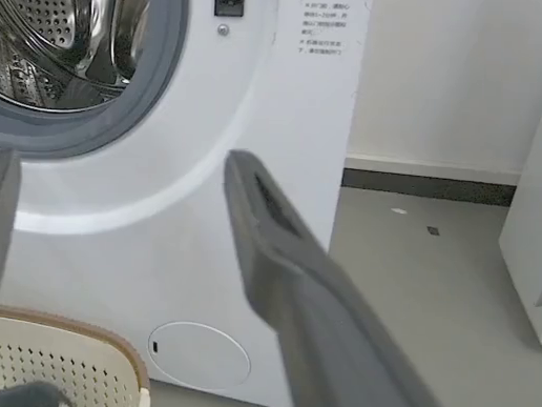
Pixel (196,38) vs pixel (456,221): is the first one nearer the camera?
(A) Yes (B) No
A
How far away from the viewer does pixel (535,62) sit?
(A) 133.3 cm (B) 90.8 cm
B
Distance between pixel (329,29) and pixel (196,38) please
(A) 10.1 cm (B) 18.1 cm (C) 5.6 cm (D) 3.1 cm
A
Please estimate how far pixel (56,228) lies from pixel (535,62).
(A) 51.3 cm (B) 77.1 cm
B
